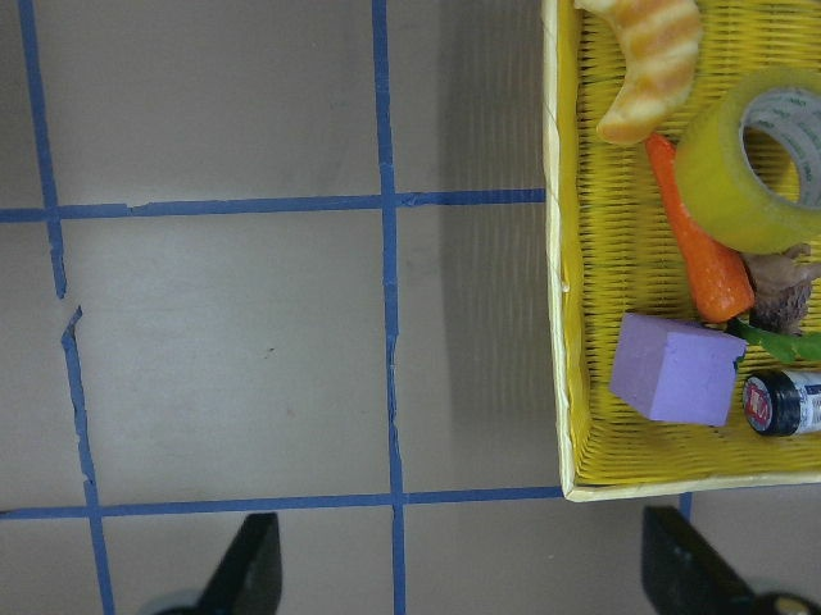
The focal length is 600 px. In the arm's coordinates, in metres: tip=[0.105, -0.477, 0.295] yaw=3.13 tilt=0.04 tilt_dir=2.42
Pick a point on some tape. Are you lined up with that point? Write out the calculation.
Tape: pixel (776, 101)
Spot straight below the gripper: (419, 334)
Offset right in the image ≈ 0.231 m
Offset up in the image ≈ 0.157 m
Image right, in the arm's axes = (cos(yaw), sin(yaw)) = (cos(3.13), sin(3.13)) = (-1.000, 0.012)
Image up, in the arm's axes = (-sin(yaw), cos(yaw)) = (-0.012, -1.000)
Move = offset right × image right + offset up × image up = 0.231 × (-1.000, 0.012) + 0.157 × (-0.012, -1.000) = (-0.233, -0.154) m
Target = tip + move = (0.105, -0.477) + (-0.233, -0.154) = (-0.128, -0.631) m
Distance to move = √((-0.233)² + (-0.154)²) = 0.279 m
Lined up (within 0.02 m)? 0.279 ≥ 0.02, so no
